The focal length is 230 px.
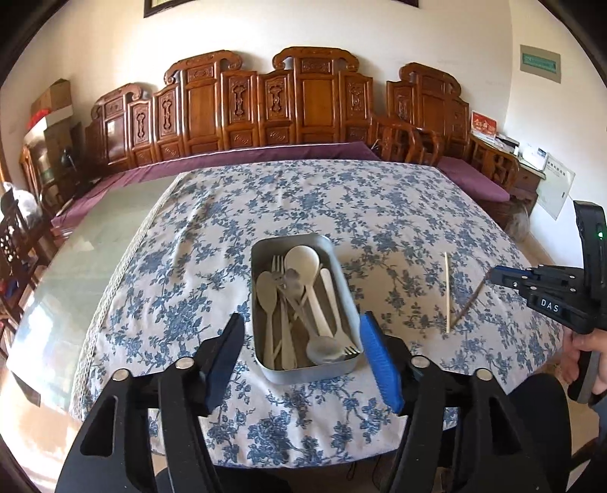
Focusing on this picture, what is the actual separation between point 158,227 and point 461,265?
0.683 m

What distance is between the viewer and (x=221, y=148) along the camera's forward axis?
126.0 cm

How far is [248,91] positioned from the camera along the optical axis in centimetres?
110.1

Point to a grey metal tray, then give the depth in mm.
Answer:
[309, 374], 228 mm

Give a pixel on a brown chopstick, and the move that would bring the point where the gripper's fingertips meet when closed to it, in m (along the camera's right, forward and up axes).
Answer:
[470,302], offset (0.294, 0.197, -0.043)

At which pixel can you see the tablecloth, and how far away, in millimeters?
(379,197), 574 millimeters

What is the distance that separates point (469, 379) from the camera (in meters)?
0.064

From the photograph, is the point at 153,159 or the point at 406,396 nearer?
the point at 406,396

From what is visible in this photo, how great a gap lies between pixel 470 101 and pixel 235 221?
6.329ft

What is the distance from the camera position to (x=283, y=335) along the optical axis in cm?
29.2

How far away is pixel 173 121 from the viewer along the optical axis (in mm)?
1126

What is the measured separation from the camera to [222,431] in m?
0.199

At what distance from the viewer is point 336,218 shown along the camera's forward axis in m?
0.498

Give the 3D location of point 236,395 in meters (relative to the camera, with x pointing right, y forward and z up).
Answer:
(-0.080, 0.235, -0.164)

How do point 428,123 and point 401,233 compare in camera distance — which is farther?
point 428,123

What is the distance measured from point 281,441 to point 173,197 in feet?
2.103

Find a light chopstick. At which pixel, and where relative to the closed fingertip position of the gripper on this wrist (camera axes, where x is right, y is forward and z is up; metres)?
(447, 292), offset (0.247, 0.213, -0.024)

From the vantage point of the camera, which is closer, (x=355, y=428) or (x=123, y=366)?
(x=355, y=428)

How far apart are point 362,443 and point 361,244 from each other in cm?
33.7

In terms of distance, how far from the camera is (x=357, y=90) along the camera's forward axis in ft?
3.711

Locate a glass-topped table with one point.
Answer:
(94, 247)

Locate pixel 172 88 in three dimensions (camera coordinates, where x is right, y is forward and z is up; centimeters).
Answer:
(-82.8, 100.9, 106.9)
